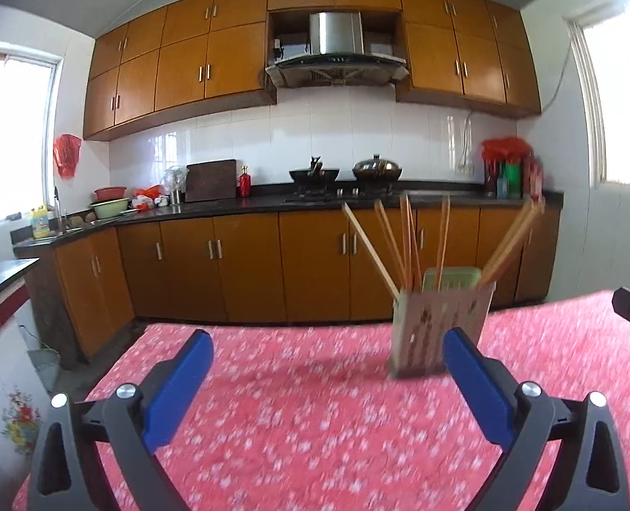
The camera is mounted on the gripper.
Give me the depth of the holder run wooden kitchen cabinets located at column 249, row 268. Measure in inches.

60.9 in

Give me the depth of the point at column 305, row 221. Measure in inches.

57.8 in

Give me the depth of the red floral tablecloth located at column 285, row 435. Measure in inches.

10.6 in

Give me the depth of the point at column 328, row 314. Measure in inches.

63.6 in

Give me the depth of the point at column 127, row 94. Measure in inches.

57.1 in

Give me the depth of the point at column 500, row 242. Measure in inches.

57.3 in

